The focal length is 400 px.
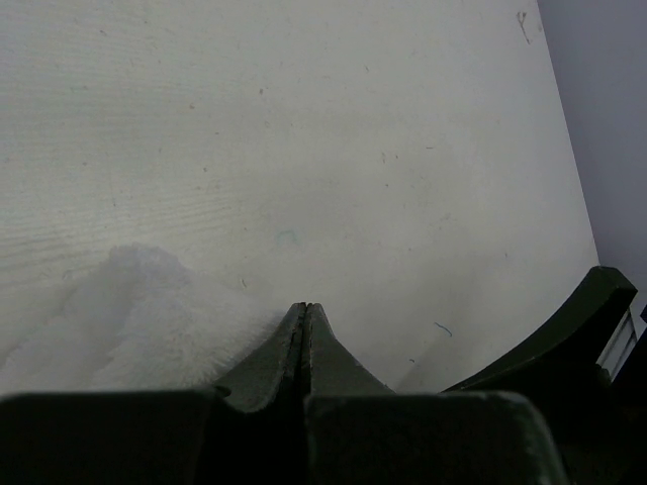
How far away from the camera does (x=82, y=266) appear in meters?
0.146

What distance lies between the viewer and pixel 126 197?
16.1cm

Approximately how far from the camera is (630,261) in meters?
0.617

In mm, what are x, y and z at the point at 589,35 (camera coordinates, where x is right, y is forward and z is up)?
(393, 589, 318)

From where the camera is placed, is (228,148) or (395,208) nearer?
(228,148)

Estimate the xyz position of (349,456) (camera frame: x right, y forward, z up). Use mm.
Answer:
(1, 30, -16)

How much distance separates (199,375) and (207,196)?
8.4cm

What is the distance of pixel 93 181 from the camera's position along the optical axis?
154 mm

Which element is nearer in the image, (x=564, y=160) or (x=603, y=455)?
(x=603, y=455)

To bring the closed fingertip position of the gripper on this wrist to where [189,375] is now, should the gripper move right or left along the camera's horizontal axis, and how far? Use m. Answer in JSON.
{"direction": "left", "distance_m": 0.042}

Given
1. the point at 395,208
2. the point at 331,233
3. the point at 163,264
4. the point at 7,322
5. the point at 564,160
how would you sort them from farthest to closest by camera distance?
the point at 564,160, the point at 395,208, the point at 331,233, the point at 163,264, the point at 7,322

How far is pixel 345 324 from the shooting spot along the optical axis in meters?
0.230

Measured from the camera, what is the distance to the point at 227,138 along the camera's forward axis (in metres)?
0.197

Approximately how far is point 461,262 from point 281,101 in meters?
0.196

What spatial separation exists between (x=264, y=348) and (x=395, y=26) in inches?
11.98

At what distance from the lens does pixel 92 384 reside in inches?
5.33

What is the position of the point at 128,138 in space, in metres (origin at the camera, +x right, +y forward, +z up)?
(-0.085, 0.165, 0.045)

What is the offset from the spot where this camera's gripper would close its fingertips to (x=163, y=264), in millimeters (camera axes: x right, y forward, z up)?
(-62, 16, 17)

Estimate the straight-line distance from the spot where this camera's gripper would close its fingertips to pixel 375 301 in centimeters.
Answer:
10.9

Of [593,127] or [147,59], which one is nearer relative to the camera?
[147,59]

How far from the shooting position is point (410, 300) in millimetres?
274

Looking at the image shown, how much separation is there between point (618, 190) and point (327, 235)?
0.591 m

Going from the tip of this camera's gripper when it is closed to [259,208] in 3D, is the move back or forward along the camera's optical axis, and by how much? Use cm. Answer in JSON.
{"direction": "forward", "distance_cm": 5.5}

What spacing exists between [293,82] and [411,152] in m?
0.113

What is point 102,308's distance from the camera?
0.145 meters

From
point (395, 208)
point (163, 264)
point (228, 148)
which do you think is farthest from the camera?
point (395, 208)

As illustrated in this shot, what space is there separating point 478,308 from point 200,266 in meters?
0.246
